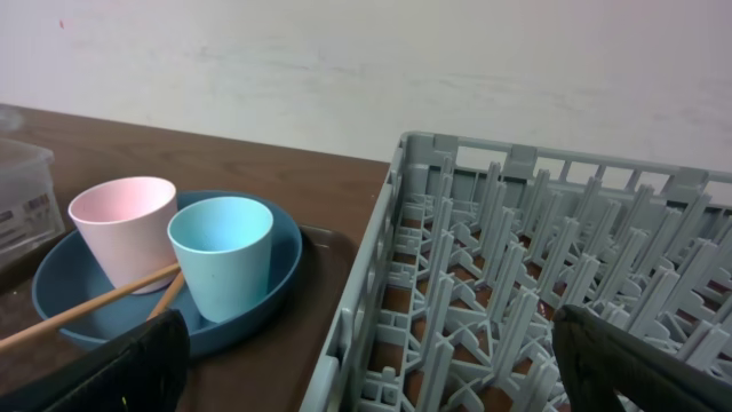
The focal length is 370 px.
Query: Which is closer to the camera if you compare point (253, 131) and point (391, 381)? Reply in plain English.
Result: The closer one is point (391, 381).
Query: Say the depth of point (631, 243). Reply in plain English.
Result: It's 316 millimeters away.
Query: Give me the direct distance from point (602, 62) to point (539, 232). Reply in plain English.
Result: Around 262 millimeters, point to point.
